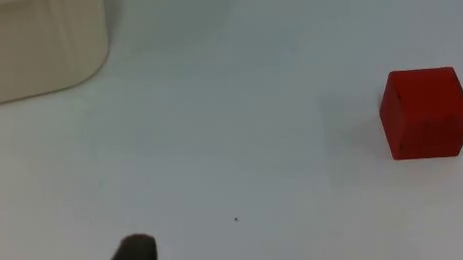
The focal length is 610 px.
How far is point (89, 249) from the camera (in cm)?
45.0
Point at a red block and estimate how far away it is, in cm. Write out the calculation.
Pixel: (426, 113)
Endpoints: (422, 68), (430, 158)
Span in the image = √((430 - 422)² + (158 - 68)²) = 90 px
Actual span ≈ 7.0 cm
Depth = focal length × actual span / span in the image = 610 × 7.0 / 90 = 47.4 cm
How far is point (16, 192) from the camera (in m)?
0.490
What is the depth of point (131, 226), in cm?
46.1
